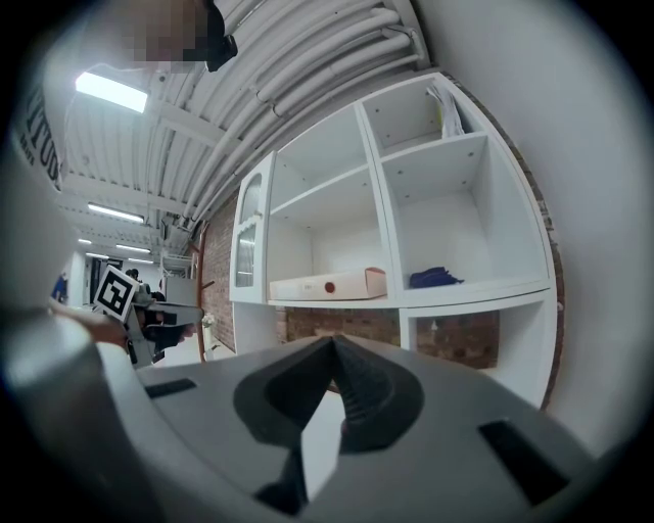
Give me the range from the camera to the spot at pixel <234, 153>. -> 1095 mm
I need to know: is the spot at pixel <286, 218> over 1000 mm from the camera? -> no
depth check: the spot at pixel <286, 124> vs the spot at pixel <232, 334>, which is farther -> the spot at pixel <232, 334>
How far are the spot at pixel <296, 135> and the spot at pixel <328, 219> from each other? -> 1056 mm
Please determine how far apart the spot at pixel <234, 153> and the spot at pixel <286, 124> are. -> 574 mm
